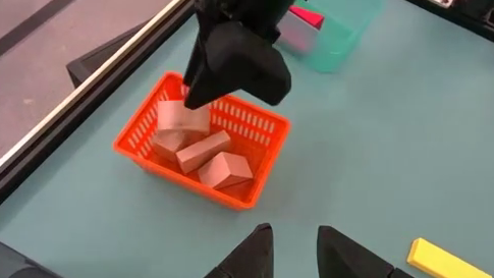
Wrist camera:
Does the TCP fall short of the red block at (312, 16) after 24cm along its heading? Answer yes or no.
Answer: Yes.
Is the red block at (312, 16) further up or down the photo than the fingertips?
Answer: Up.
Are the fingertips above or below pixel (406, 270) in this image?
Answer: Above.
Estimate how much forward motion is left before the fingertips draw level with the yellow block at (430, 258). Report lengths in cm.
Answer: 21.4cm.
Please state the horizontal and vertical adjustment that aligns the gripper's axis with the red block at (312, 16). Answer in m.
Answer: Right 0.052m / up 0.116m.
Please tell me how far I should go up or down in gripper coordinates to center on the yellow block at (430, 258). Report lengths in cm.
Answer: Down 14.7cm.
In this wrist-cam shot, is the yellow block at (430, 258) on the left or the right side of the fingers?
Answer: Right.
